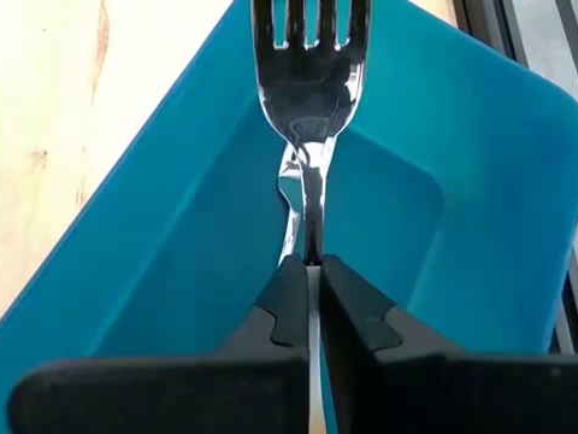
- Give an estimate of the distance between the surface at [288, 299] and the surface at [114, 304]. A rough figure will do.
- Around 94 mm.
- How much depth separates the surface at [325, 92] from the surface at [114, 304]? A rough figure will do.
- Around 53 mm.
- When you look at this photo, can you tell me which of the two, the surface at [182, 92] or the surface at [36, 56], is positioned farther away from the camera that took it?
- The surface at [36, 56].
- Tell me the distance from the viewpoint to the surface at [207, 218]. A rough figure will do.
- Around 162 mm.
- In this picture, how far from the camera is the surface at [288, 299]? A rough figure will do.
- Around 78 mm.
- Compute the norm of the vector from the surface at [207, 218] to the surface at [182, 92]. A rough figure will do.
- Around 57 mm.
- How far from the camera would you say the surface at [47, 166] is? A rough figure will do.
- Around 155 mm.
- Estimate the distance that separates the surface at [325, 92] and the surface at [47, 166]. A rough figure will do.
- Around 126 mm.
